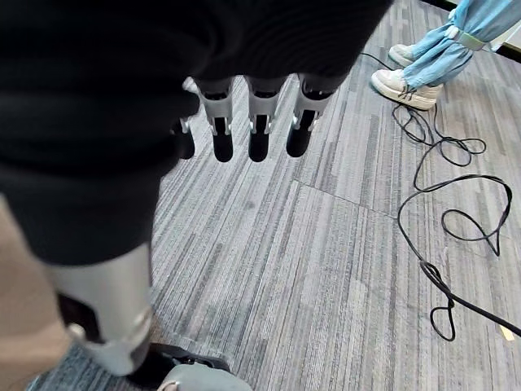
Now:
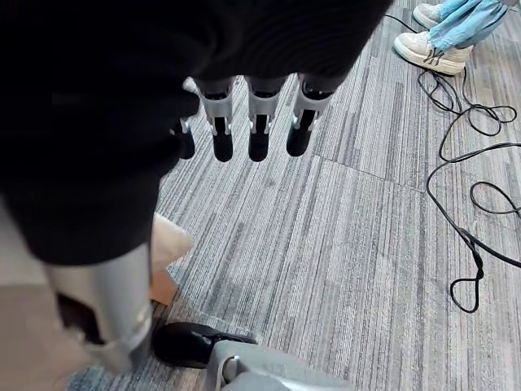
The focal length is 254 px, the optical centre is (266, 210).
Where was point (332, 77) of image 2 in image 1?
on the gripper
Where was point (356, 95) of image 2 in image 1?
on the gripper
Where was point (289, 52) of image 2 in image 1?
on the gripper
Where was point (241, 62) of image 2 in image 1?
on the gripper
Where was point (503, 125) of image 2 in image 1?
moved
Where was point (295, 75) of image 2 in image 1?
on the gripper
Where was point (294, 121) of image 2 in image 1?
on the gripper
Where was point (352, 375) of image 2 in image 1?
out of view
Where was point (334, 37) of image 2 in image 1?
on the gripper
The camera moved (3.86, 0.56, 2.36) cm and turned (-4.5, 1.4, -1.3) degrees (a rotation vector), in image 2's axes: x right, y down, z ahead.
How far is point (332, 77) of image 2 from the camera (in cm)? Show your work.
In image 1: it moves with the camera, so can't triangulate
Estimated depth: about 6.4 cm
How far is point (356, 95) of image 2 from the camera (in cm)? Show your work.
In image 1: it moves with the camera, so can't triangulate
Estimated depth: about 6.1 cm
